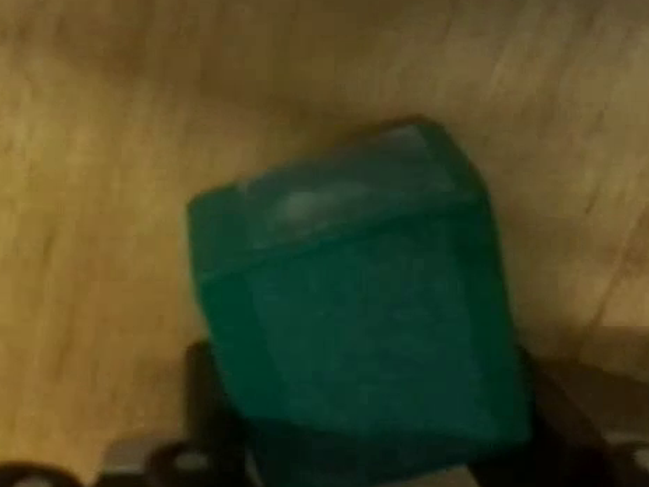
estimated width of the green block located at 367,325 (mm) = 40
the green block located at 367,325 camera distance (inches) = 5
